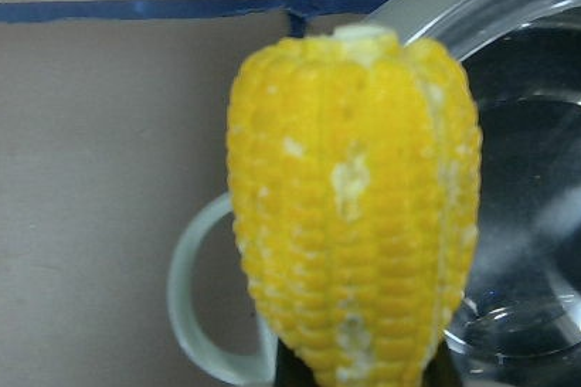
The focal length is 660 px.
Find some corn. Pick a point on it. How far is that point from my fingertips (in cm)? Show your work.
Where the fingertips would meet: at (356, 355), depth ≈ 16.0 cm
Corn: at (353, 138), depth ≈ 12.7 cm
Ahead = object depth - fingertip depth = 12.7 - 16.0 = -3.3 cm
Right of the fingertips ≈ -0.3 cm
Down from the fingertips ≈ -5.4 cm
Total distance = √(ahead² + right² + down²) = √((-3.3)² + (-0.3)² + (-5.4)²) = 6.3 cm
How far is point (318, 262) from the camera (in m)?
0.130
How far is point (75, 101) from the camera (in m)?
0.329
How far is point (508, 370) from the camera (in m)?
0.323
